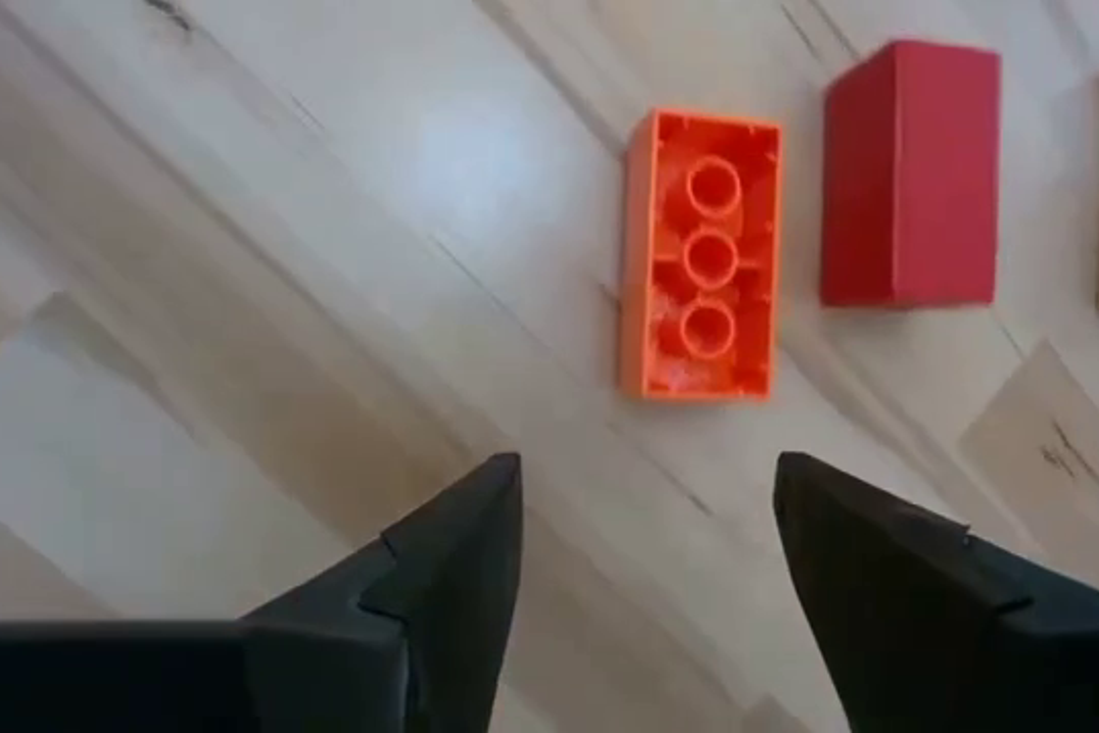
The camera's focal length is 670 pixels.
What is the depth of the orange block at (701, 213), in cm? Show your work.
True size ≈ 6.4 cm
Edge pixels: (694, 398), (706, 114)
Apparent size = sqrt((706 - 694)^2 + (398 - 114)^2) = 284 px
Distance = focal length * true size / apparent size = 670 * 6.4 / 284 = 15.1 cm
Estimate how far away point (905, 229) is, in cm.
15.3
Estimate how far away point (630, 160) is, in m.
0.166
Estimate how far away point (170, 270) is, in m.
0.146
